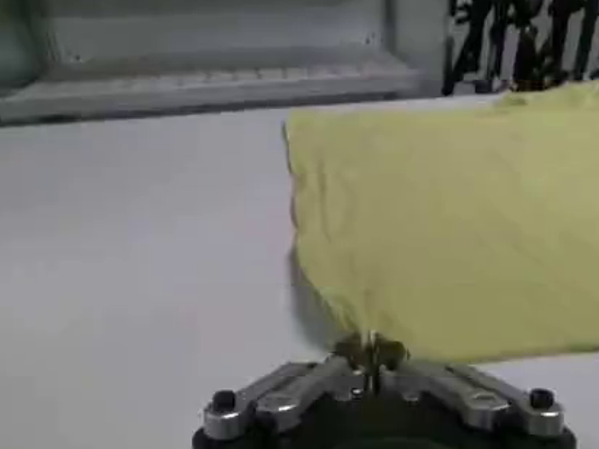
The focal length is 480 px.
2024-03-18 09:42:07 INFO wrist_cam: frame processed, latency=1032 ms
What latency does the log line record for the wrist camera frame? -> The log line records a latency of 1032 ms.
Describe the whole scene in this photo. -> A yellow cloth lies on a plain white surface, covering much of the right side of the view. A metal and black gripper reaches in from the bottom, with its tips at the cloth's lower left corner. Behind the surface are a pale grey structure on the left and some dark objects on the right.
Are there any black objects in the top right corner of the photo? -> Yes, there are some black objects in the top right corner.
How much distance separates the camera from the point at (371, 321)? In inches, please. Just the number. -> 9.9
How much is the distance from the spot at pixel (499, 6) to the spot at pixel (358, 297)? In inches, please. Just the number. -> 43.6
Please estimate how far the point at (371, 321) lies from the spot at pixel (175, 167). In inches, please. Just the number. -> 11.4
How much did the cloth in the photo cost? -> The photo can't tell us what the cloth cost.
